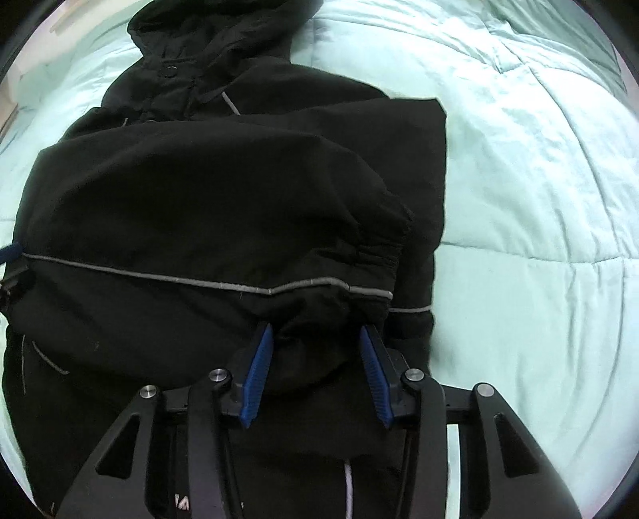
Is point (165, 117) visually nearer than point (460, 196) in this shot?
Yes

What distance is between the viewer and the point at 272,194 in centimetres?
10.8

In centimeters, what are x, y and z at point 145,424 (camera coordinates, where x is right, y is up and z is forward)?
(-5.1, -4.6, 4.9)

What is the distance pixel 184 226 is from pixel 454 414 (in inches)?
5.53

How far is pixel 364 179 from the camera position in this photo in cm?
10.5

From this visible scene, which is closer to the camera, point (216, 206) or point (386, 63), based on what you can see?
point (216, 206)

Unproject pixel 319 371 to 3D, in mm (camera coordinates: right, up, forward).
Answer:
(1, -50, 111)

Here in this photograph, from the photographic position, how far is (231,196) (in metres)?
0.11

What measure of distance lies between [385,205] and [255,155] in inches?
2.45

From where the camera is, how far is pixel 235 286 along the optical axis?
0.374ft

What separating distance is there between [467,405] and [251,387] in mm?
73

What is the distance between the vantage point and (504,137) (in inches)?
10.86

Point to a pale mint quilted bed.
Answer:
[539, 200]

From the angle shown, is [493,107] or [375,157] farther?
[493,107]

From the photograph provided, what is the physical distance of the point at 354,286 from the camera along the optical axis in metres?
0.10

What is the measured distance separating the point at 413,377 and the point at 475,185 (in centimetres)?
29.7

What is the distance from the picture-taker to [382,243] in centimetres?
11.0

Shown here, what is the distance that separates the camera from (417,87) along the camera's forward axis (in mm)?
301
